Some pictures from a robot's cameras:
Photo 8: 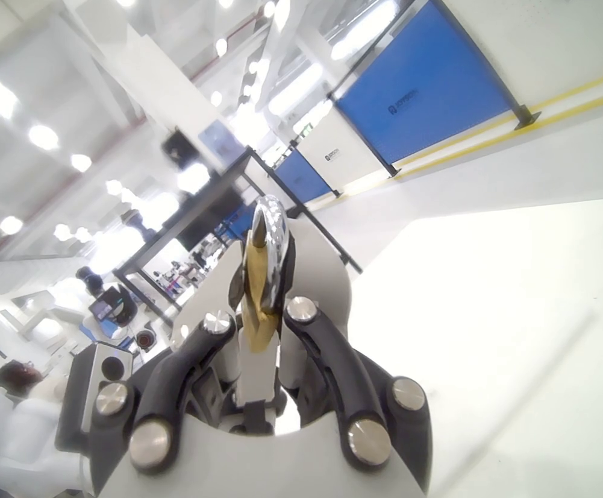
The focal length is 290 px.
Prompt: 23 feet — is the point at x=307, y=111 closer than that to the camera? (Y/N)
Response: Y

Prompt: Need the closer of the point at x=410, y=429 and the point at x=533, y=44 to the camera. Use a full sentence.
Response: Between the point at x=410, y=429 and the point at x=533, y=44, the one closer to the camera is the point at x=410, y=429.

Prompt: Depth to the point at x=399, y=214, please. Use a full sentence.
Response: Measured from the camera, the point at x=399, y=214 is 8.2 feet away.

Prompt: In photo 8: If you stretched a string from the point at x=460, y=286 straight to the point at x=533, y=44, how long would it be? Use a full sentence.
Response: The point at x=460, y=286 and the point at x=533, y=44 sit about 7.0 feet from each other.

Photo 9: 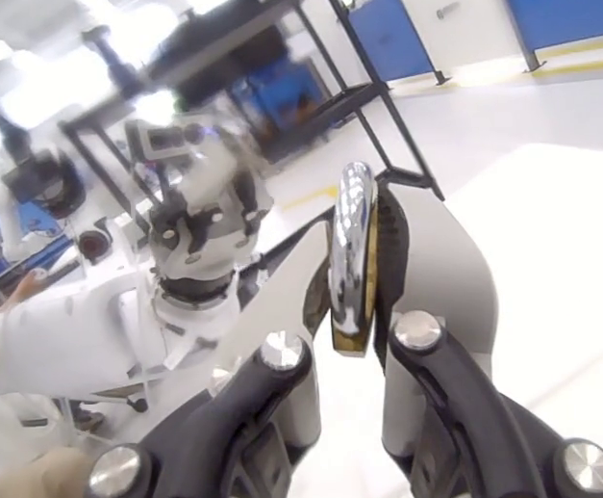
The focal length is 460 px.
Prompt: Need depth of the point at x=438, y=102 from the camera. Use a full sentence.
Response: The range from the camera to the point at x=438, y=102 is 12.8 feet.

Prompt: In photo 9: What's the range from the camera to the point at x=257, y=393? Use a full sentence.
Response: The point at x=257, y=393 lies at roughly 0.3 feet from the camera.

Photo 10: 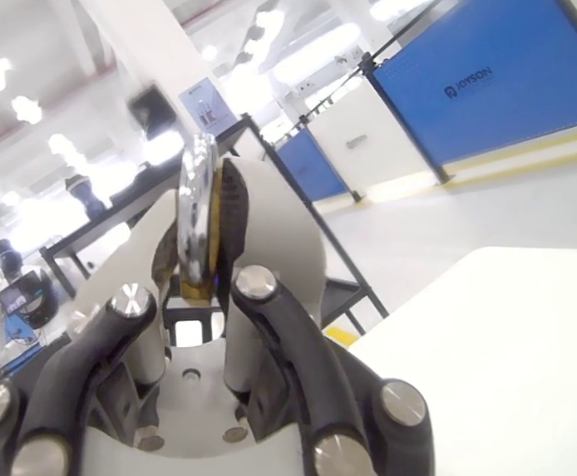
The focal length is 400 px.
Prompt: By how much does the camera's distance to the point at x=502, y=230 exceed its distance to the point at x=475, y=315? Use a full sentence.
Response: Measured from the camera, the point at x=502, y=230 sits behind the point at x=475, y=315 by 5.3 feet.

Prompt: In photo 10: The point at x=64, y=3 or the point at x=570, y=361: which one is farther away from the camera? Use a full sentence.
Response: Of the point at x=64, y=3 and the point at x=570, y=361, the more remote from the camera is the point at x=64, y=3.

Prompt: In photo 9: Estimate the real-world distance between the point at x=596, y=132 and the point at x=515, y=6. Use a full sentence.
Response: The point at x=596, y=132 and the point at x=515, y=6 sit about 4.9 feet from each other.

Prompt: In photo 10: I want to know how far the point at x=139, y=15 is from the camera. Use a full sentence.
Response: The camera sees the point at x=139, y=15 at a depth of 9.4 feet.

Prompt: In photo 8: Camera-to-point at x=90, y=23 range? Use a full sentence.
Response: The distance from the camera to the point at x=90, y=23 is 7.3 feet.

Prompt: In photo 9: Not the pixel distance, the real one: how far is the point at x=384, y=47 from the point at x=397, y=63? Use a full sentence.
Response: A string stretched from the point at x=384, y=47 to the point at x=397, y=63 would measure 0.7 feet.

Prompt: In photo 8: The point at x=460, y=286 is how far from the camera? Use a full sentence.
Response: The camera is separated from the point at x=460, y=286 by 1.5 feet.

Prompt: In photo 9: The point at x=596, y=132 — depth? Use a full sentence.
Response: The distance between the lens and the point at x=596, y=132 is 6.2 feet.

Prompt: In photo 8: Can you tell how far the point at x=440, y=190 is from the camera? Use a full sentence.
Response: From the lens, the point at x=440, y=190 is about 7.4 feet away.

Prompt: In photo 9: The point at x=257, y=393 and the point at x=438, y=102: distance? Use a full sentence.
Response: Taking depth into account, the point at x=257, y=393 and the point at x=438, y=102 are 13.8 feet apart.

